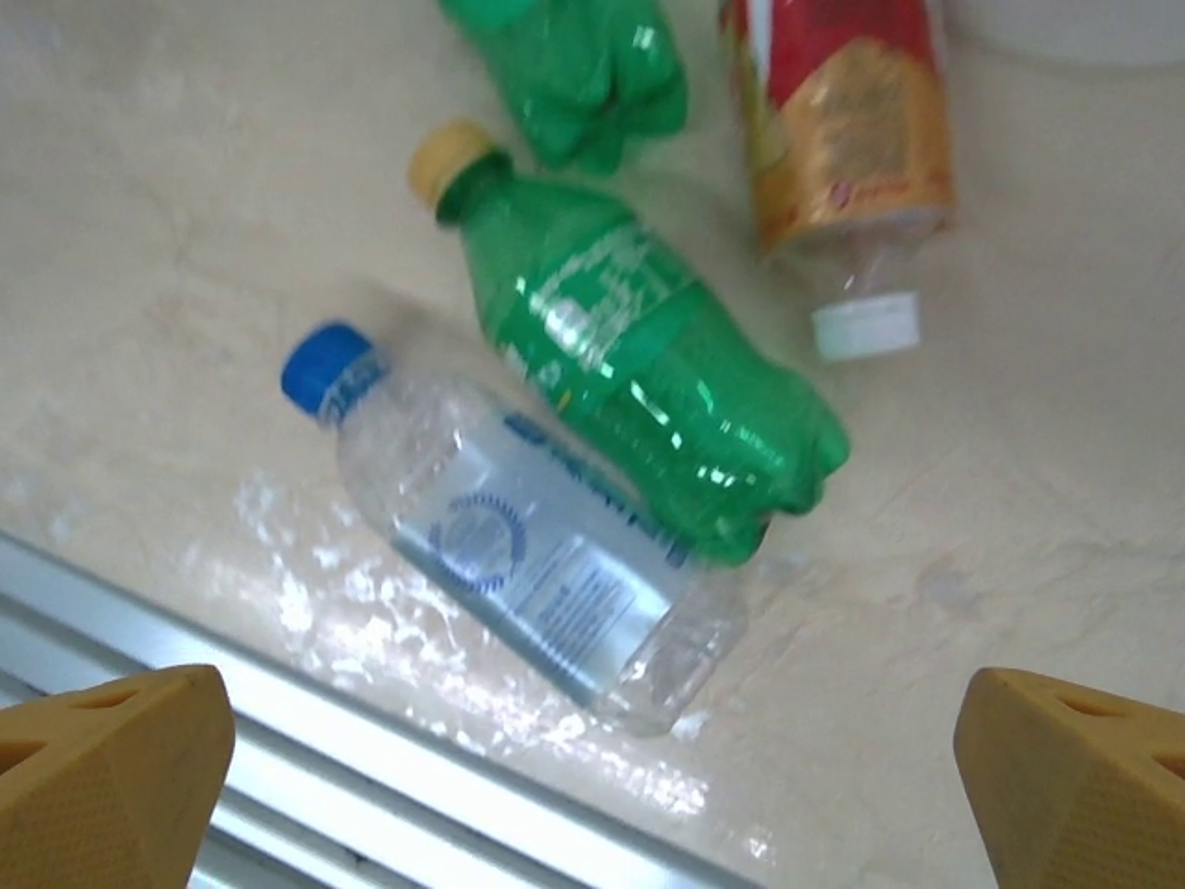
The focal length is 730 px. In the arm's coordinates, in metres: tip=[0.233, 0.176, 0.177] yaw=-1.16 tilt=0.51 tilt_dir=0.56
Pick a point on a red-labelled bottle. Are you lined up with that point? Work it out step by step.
Red-labelled bottle: pixel (843, 112)
Where the gripper would land: (630, 575)
Error right in the picture ≈ 0.060 m
Error up in the picture ≈ 0.127 m
Picture right, in the arm's axes = (cos(yaw), sin(yaw)) = (cos(-1.16), sin(-1.16)) = (0.399, -0.917)
Picture up, in the arm's axes = (-sin(yaw), cos(yaw)) = (0.917, 0.399)
Move = error right × picture right + error up × picture up = 0.060 × (0.399, -0.917) + 0.127 × (0.917, 0.399) = (0.140, -0.004) m
Goal = tip + move = (0.233, 0.176) + (0.140, -0.004) = (0.373, 0.172) m
Distance to move = √(0.140² + (-0.004)²) = 0.140 m
Lined up (within 0.02 m)? 0.140 ≥ 0.02, so no
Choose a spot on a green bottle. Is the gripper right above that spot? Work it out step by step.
Green bottle: pixel (639, 371)
Where the gripper would land: (630, 575)
Error right in the picture ≈ 0.004 m
Error up in the picture ≈ 0.056 m
Picture right, in the arm's axes = (cos(yaw), sin(yaw)) = (cos(-1.16), sin(-1.16)) = (0.399, -0.917)
Picture up, in the arm's axes = (-sin(yaw), cos(yaw)) = (0.917, 0.399)
Move = error right × picture right + error up × picture up = 0.004 × (0.399, -0.917) + 0.056 × (0.917, 0.399) = (0.053, 0.019) m
Goal = tip + move = (0.233, 0.176) + (0.053, 0.019) = (0.286, 0.195) m
Distance to move = √(0.053² + 0.019²) = 0.056 m
Lined up (within 0.02 m)? 0.056 ≥ 0.02, so no
